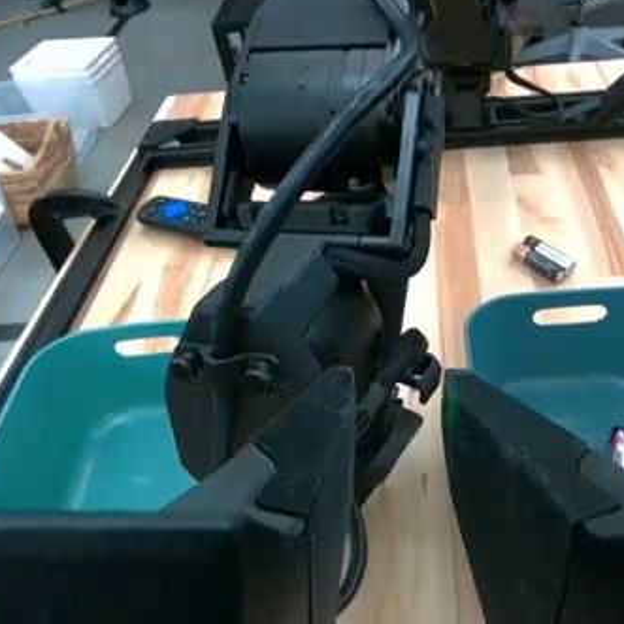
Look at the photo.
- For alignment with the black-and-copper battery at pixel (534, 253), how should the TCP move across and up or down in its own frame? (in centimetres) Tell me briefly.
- It's 15.0 cm to the right and 9.3 cm down.
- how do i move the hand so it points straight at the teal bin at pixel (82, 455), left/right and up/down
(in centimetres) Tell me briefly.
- I'd say 19.8 cm to the left and 20.2 cm down.
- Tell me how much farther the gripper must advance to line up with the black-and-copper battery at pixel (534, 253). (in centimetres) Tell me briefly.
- About 40.6 cm, forward only.
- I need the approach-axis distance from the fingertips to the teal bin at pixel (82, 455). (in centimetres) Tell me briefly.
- It's 26.9 cm.
